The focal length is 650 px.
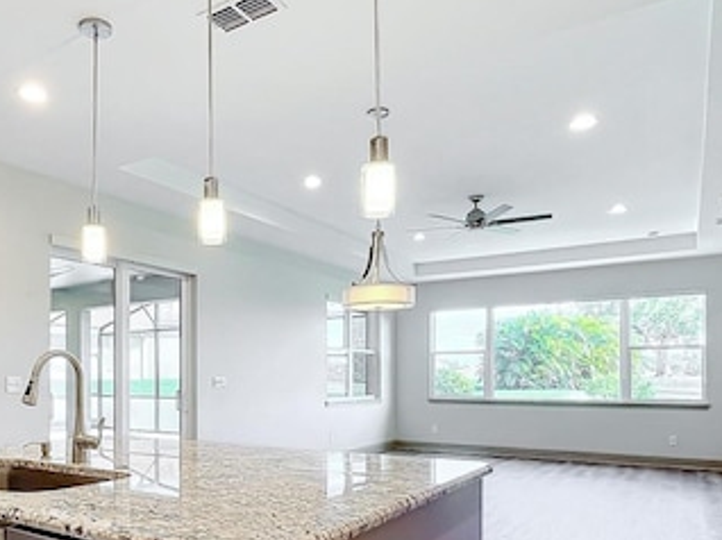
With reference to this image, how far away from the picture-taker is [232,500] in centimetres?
143

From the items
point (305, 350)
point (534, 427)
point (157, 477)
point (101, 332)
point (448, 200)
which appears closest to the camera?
point (157, 477)

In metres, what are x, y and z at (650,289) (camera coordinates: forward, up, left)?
(8.97, -0.34, -3.51)

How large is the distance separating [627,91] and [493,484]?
424 centimetres

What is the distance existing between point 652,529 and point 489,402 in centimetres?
443

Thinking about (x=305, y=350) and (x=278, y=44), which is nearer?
(x=278, y=44)

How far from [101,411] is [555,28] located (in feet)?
13.5

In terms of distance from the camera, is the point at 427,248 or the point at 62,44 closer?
the point at 62,44

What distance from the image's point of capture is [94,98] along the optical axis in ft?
11.4

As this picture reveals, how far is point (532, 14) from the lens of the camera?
9.93ft

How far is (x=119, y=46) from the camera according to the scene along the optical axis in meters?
3.00

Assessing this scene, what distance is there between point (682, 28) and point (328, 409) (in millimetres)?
5798

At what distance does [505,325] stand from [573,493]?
344 cm

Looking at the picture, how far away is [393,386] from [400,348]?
61 centimetres

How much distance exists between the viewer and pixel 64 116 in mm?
3673

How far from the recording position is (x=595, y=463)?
28.6 feet

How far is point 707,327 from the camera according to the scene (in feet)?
28.5

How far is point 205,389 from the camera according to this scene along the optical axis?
232 inches

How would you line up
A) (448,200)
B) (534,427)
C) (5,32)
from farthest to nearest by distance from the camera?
(534,427) → (448,200) → (5,32)

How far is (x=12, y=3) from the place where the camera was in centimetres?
260

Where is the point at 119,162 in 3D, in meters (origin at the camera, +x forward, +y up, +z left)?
(4.43, 0.74, 1.68)

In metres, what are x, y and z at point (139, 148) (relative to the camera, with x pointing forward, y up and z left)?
(4.22, 0.78, 1.46)

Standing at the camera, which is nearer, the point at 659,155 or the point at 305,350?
the point at 659,155
